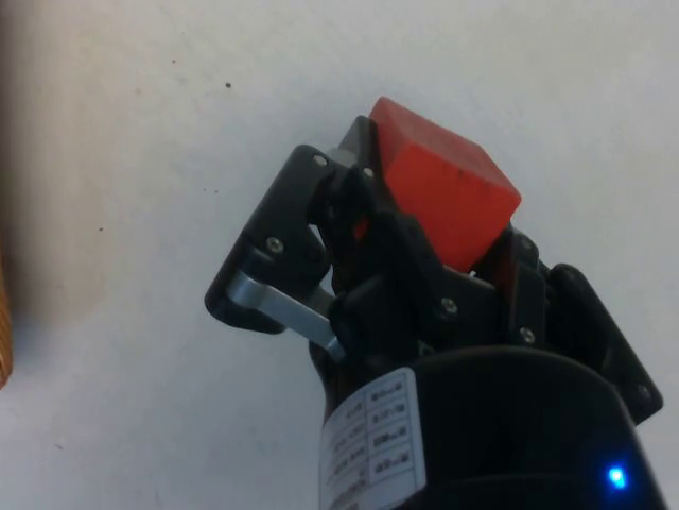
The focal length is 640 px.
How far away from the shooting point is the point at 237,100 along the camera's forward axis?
0.357 meters

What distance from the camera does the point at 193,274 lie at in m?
0.407

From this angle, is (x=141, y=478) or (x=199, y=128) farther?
(x=141, y=478)

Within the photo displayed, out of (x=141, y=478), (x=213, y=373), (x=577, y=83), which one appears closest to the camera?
(x=577, y=83)

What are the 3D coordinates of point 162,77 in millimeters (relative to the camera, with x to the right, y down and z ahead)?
(-96, -101, 347)

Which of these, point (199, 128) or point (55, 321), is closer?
point (199, 128)

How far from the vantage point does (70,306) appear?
41.0 cm

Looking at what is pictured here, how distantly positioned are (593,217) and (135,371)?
319 mm

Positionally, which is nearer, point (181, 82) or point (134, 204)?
point (181, 82)

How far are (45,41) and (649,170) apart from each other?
1.165ft

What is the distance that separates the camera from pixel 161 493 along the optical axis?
49.7 cm

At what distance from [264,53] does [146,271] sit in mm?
153

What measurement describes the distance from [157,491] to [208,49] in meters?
0.332

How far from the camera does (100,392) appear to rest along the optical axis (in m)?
0.445

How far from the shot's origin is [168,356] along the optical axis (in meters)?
0.436

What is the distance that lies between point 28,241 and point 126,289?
0.062 m

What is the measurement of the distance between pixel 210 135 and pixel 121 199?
0.216 ft

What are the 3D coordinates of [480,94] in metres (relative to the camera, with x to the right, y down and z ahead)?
(0.079, -0.098, 0.370)

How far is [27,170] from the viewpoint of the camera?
1.196 feet

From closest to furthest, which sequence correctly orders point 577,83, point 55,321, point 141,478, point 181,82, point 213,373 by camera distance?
point 181,82 → point 577,83 → point 55,321 → point 213,373 → point 141,478

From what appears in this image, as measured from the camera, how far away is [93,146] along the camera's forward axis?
1.186ft

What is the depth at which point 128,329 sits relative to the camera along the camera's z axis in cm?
42.3

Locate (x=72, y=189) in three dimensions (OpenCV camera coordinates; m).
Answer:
(-0.154, -0.044, 0.372)
